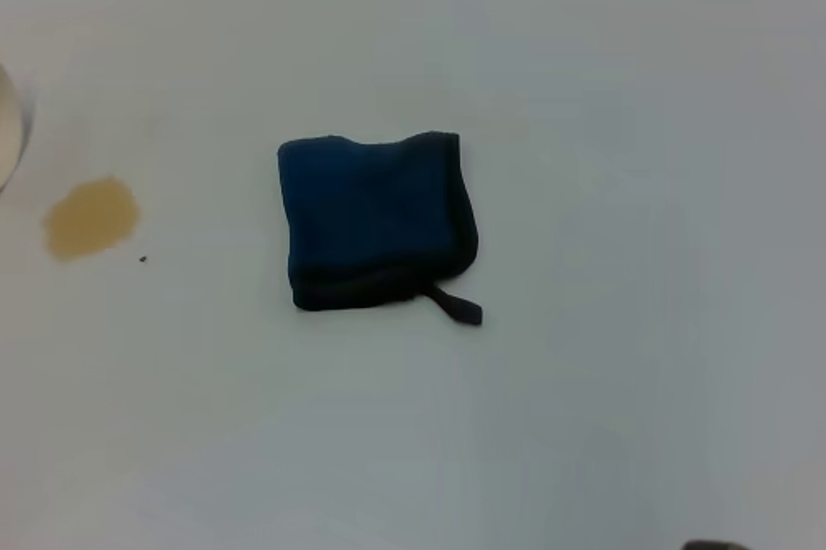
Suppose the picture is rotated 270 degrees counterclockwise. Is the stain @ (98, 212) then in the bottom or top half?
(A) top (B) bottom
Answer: A
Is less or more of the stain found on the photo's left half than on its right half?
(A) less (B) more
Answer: B
